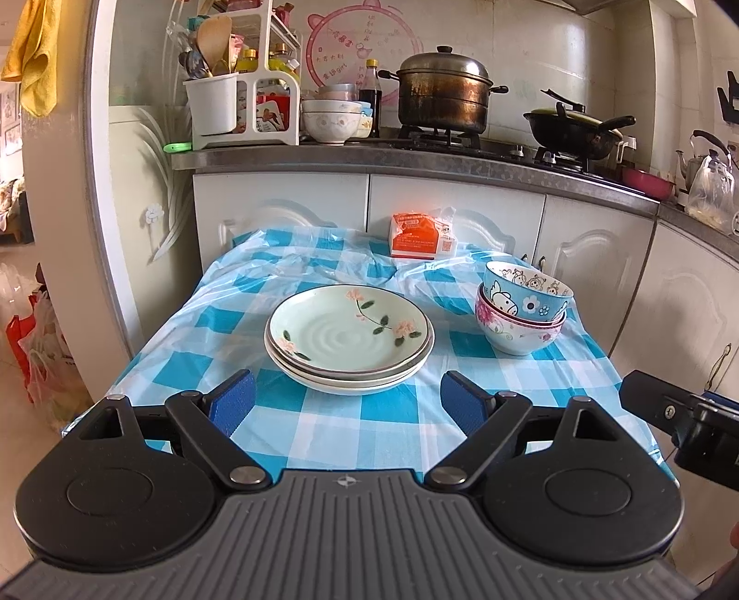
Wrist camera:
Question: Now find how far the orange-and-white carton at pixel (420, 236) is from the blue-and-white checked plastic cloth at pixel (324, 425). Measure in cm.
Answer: approximately 41.7 cm

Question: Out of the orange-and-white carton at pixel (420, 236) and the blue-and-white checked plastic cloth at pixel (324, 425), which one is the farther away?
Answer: the orange-and-white carton

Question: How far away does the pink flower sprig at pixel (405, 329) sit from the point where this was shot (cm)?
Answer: approximately 36.3 cm

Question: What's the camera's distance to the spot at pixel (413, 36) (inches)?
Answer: approximately 34.5 in

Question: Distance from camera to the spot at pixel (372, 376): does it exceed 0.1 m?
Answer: yes

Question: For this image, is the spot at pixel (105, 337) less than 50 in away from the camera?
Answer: yes

